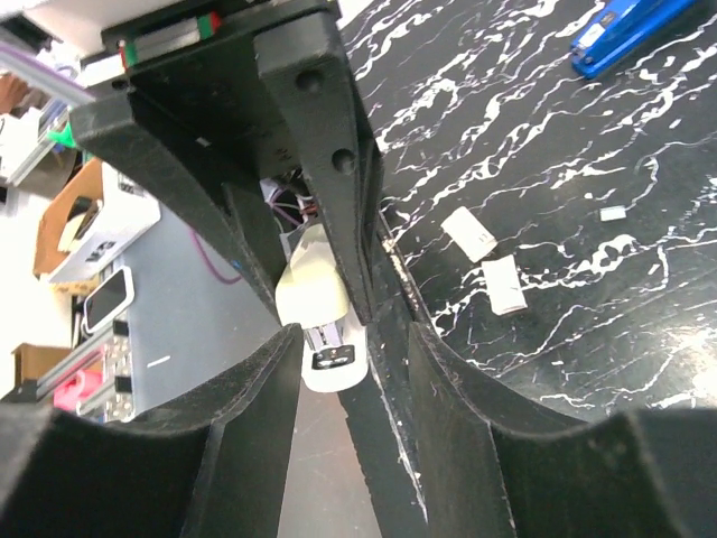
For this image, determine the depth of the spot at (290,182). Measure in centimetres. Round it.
about 58 cm
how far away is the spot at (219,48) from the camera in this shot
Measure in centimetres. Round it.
about 12 cm
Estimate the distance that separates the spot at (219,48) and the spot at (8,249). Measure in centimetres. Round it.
about 278 cm
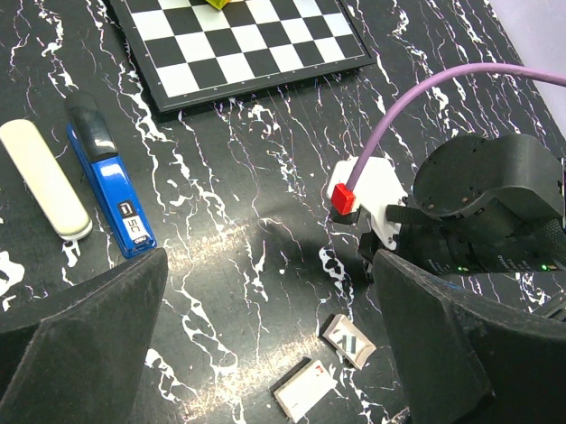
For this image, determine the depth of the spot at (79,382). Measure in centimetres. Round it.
about 8 cm
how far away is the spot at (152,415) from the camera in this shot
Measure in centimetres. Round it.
about 30 cm
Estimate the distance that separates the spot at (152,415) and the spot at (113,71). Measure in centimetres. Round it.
about 35 cm
